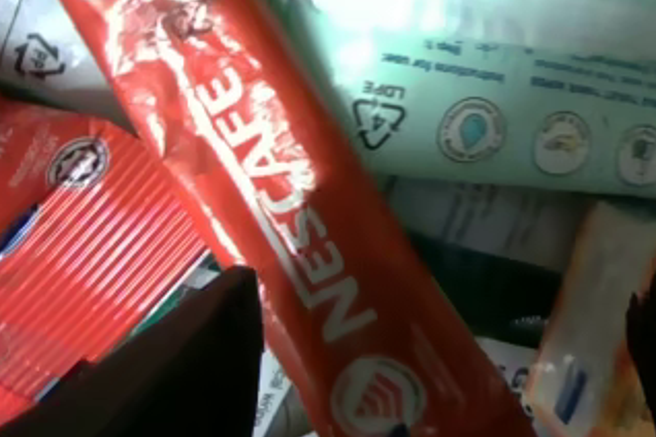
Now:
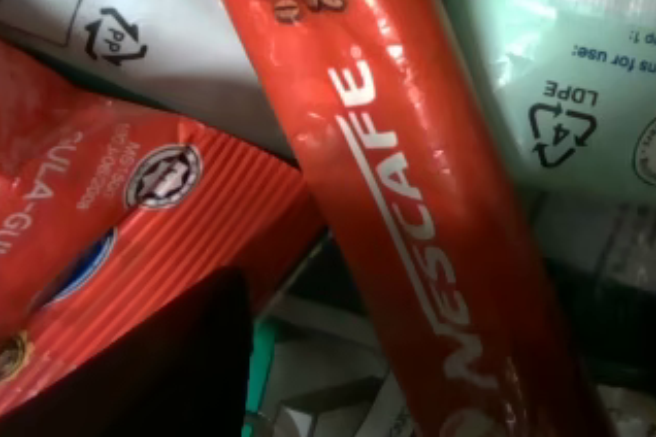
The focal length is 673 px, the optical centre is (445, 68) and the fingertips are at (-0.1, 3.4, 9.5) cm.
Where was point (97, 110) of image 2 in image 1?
[25, 112]
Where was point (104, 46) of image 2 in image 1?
[30, 64]
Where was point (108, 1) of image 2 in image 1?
[34, 28]
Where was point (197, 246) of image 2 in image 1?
[106, 219]
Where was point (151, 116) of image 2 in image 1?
[67, 116]
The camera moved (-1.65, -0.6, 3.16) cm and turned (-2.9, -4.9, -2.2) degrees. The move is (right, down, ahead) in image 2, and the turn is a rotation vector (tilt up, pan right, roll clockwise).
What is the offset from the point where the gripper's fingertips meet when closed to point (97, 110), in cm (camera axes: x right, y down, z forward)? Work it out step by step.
Same point in image 1: (25, 112)
Lens distortion: small
With the camera's turn undone = (25, 112) rotated by (2.9, 4.9, 2.2) degrees = (101, 62)
Shift in y = 62 - 110 = -48 px
Pixels from centre = 62 - 68 = -6 px
Depth = (focal length · move down - pixels from centre · move ahead) / shift = (673 · (-0.6) - (-6) · 3.16) / (-48) = (-403.8 - (-18.96)) / (-48) = -384.84 / (-48) = 8.0 cm
Right of the camera = (x - centre x) · depth / focal length = (97 - 445) · 8.0 / 673 = -4.1 cm
Down from the camera = (y - centre y) · depth / focal length = (110 - 68) · 8.0 / 673 = 0.5 cm
Offset = (right, down, depth) - fingertips = (-4.1, 0.5, 8.0) - (-0.1, 3.4, 9.5) = (-4.0, -2.9, -1.5) cm
Between the fingers? no
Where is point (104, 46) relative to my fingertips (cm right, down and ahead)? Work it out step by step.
Same point in image 1: (30, 64)
Lens distortion: small
With the camera's turn undone = (30, 64) rotated by (2.9, 4.9, 2.2) degrees = (106, 17)
Shift in y = 17 - 46 = -29 px
Pixels from centre = 17 - 68 = -51 px
Depth = (focal length · move down - pixels from centre · move ahead) / shift = (673 · (-0.6) - (-51) · 3.16) / (-29) = (-403.8 - (-161.16)) / (-29) = -242.64 / (-29) = 8.4 cm
Right of the camera = (x - centre x) · depth / focal length = (104 - 445) · 8.4 / 673 = -4.3 cm
Down from the camera = (y - centre y) · depth / focal length = (46 - 68) · 8.4 / 673 = -0.3 cm
Offset = (right, down, depth) - fingertips = (-4.3, -0.3, 8.4) - (-0.1, 3.4, 9.5) = (-4.2, -3.7, -1.1) cm
Between the fingers? no
